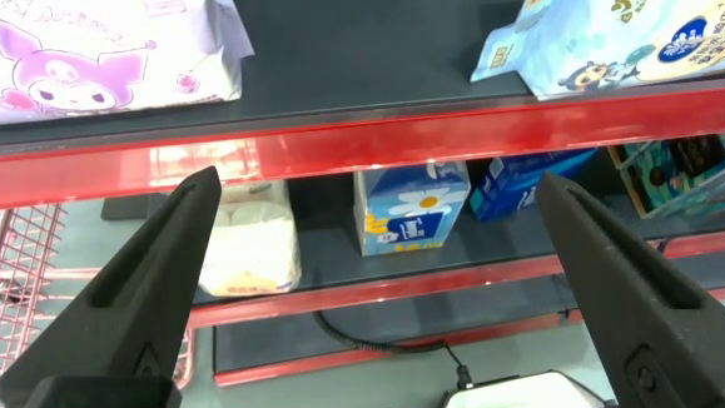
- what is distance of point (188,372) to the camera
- It's roughly 87.3 cm from the lens.
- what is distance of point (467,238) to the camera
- It's roughly 71.3 cm from the lens.
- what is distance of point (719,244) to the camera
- It's roughly 75.7 cm from the lens.
